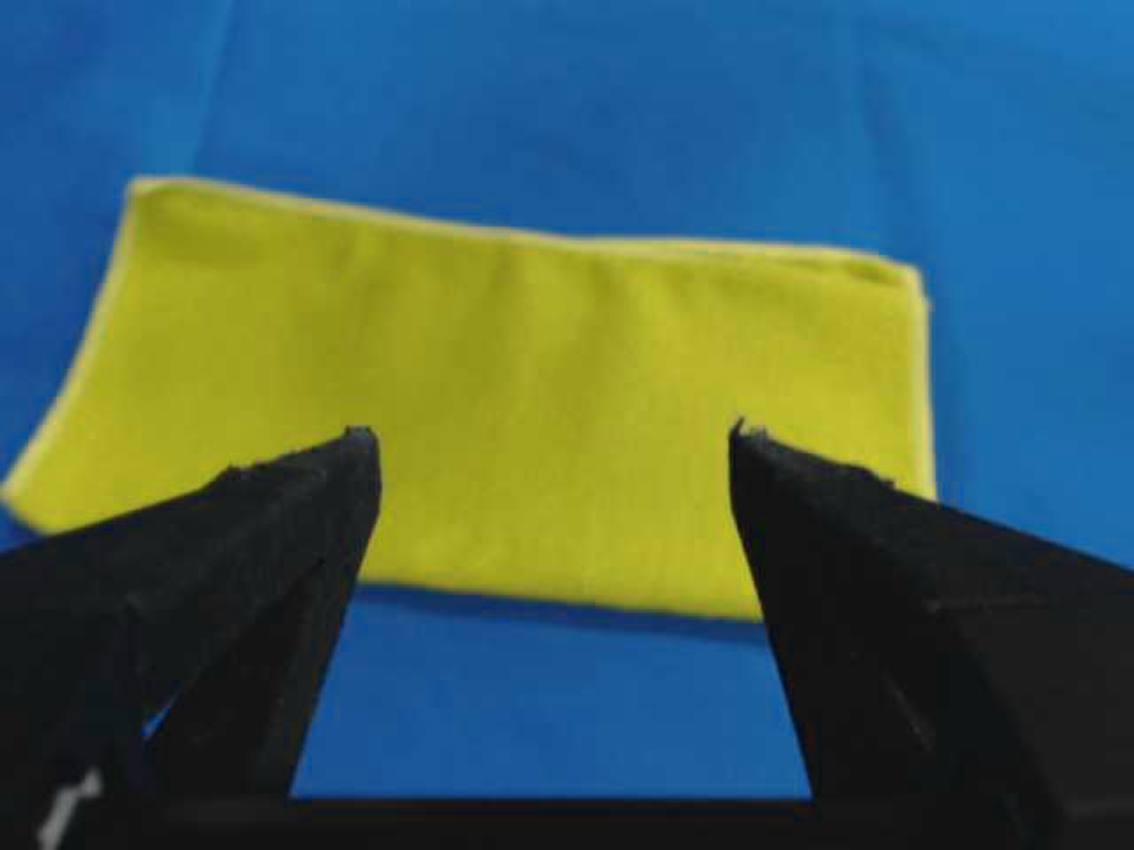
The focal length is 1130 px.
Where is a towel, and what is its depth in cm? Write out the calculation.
Pixel: (516, 408)
Edge pixels: (75, 359), (933, 452)
Apparent size = √((933 − 75)² + (452 − 359)²) = 863 px
Actual size ≈ 28.3 cm
Depth = focal length × actual size / apparent size = 1130 × 28.3 / 863 = 37.1 cm
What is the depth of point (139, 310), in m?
0.39
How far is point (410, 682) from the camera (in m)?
0.33
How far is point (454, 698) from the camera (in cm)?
32.8
